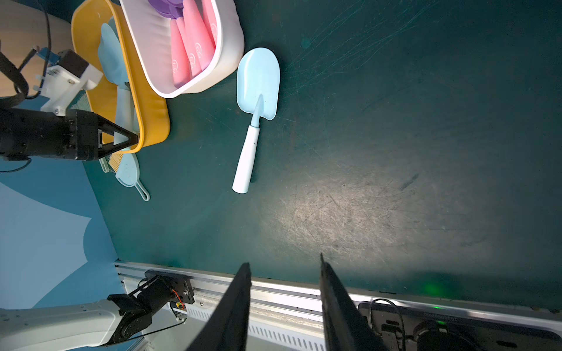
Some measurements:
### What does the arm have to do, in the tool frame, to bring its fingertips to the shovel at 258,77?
33 mm to the left, 69 mm up, 238 mm forward

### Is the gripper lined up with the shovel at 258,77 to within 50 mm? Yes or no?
no

